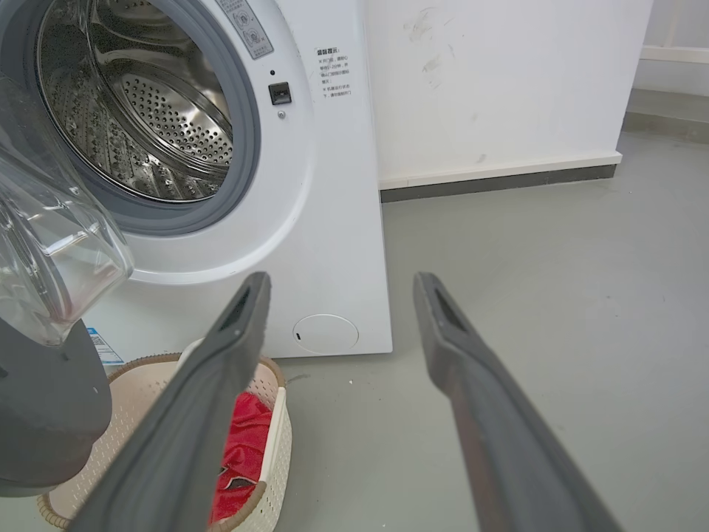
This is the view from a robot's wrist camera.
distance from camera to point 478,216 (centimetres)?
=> about 103.5 cm
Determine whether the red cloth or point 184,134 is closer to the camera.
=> the red cloth
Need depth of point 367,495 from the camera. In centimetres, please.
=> about 52.3 cm
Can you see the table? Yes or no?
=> no
